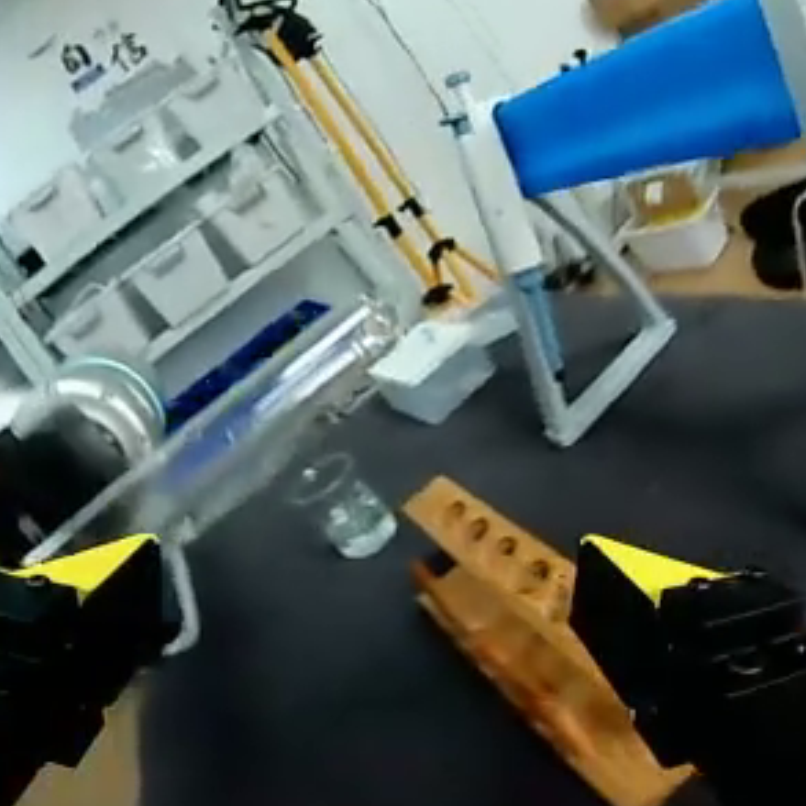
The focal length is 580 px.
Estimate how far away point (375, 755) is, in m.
0.298
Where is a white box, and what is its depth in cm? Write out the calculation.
Position in the image: (180, 276)
Endpoints: (148, 301), (213, 254)
Size in the image = √((213 − 148)² + (301 − 254)²) = 80 px
True size ≈ 25.2 cm
Distance = focal length × true size / size in the image = 580 × 25.2 / 80 = 182.7 cm
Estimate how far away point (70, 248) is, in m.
1.680
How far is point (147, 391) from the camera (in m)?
0.372
